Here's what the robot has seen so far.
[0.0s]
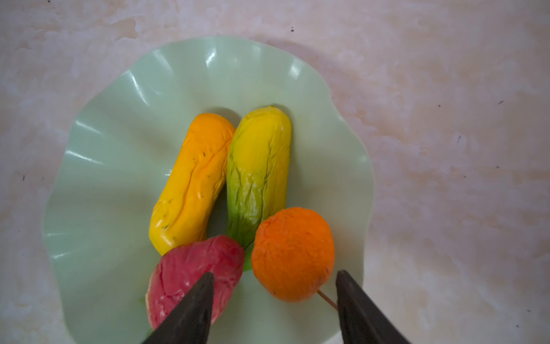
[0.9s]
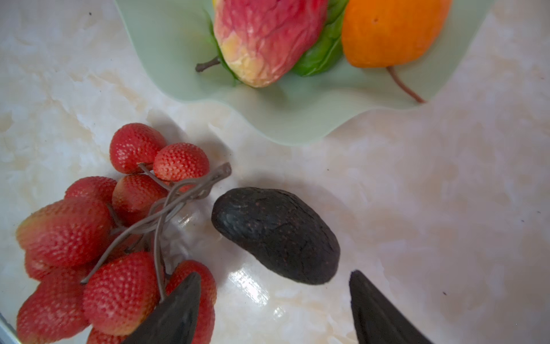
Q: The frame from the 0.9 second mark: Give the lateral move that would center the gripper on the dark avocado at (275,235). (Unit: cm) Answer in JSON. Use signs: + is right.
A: {"right_cm": 0.3}
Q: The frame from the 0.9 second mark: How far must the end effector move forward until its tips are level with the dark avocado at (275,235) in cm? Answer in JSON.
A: {"value_cm": 2.7}
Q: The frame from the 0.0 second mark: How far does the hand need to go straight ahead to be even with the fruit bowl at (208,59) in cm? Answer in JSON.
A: {"value_cm": 10.9}
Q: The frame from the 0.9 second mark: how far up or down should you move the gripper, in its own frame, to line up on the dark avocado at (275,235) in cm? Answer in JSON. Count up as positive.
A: {"up_cm": 0.2}
